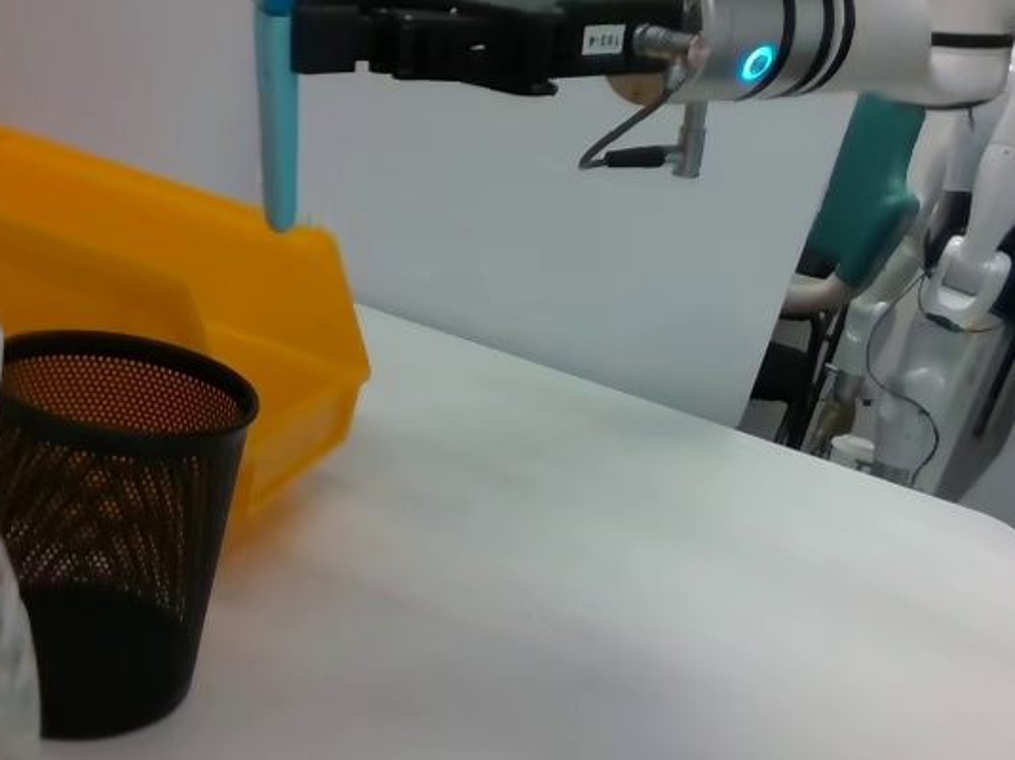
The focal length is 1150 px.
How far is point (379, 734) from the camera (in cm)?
39.3
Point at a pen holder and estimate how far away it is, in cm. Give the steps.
Location: (120, 538)
Opposite edges: (53, 737), (140, 338)
Size in the image = sqrt((140 - 53)^2 + (737 - 338)^2) = 408 px
Real size ≈ 13.0 cm
Depth = focal length * real size / size in the image = 1150 * 13.0 / 408 = 36.6 cm
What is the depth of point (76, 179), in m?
0.57
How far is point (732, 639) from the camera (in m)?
0.53
